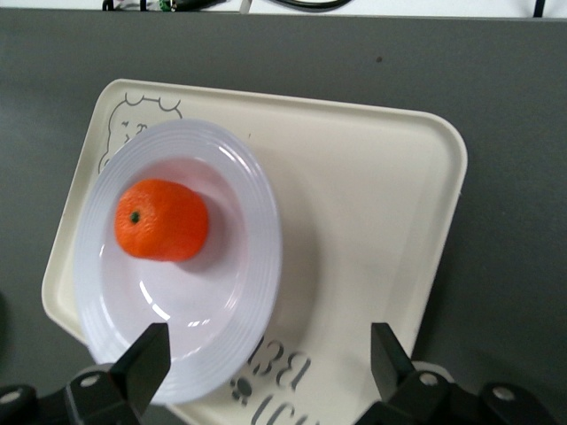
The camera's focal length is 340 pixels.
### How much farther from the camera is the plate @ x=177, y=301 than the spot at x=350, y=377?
8 cm

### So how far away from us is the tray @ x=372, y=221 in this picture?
24 cm

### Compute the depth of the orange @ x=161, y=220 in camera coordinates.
25 cm

